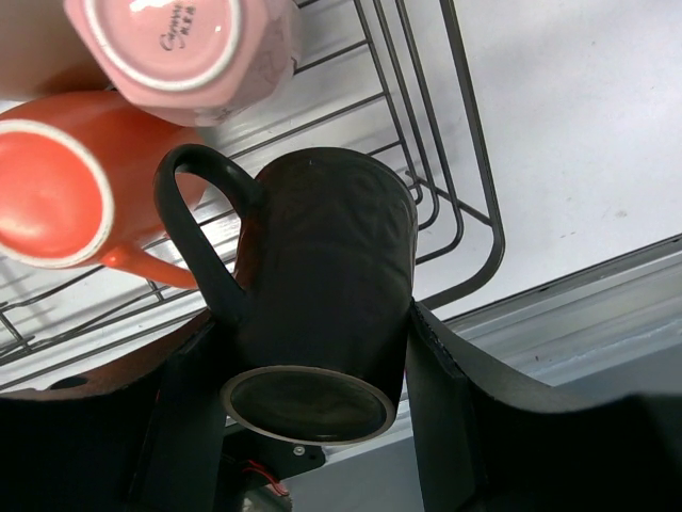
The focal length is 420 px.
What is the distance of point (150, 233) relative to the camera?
0.193 meters

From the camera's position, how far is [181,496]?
0.089 metres

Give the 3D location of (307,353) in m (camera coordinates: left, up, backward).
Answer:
(0.008, -0.023, -0.103)

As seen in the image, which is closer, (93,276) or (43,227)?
(43,227)

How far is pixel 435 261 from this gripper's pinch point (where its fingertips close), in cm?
18.8

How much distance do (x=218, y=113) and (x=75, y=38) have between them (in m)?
0.087

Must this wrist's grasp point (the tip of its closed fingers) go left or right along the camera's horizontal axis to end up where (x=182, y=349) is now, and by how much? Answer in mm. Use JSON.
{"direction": "left", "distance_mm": 30}

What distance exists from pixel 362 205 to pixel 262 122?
0.168 meters

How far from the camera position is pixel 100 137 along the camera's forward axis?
6.36 inches

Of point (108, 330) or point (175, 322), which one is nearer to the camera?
point (175, 322)

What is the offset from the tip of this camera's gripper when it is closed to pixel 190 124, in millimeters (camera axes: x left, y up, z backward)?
(55, 72, -19)

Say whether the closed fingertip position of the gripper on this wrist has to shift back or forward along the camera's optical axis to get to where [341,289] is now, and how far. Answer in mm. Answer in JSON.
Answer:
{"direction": "back", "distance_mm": 37}

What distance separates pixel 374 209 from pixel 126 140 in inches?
4.50

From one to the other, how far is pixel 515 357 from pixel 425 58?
0.250m

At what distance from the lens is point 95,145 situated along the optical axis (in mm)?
157

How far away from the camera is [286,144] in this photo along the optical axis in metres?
0.276

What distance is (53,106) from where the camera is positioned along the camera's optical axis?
6.32 inches

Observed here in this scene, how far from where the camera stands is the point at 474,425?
67mm

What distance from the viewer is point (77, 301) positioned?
0.312 m

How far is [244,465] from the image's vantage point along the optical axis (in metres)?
0.370

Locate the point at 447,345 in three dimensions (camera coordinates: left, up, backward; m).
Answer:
(-0.026, -0.021, -0.101)

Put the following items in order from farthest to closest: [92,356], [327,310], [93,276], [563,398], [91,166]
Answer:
1. [92,356]
2. [93,276]
3. [91,166]
4. [327,310]
5. [563,398]

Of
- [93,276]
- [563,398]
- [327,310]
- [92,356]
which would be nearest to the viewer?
[563,398]

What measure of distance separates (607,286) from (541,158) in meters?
0.126

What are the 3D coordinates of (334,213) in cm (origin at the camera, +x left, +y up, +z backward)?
(0.2, 1.3, -12.5)

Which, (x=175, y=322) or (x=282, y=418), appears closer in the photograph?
(x=282, y=418)

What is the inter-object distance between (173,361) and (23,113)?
127 millimetres
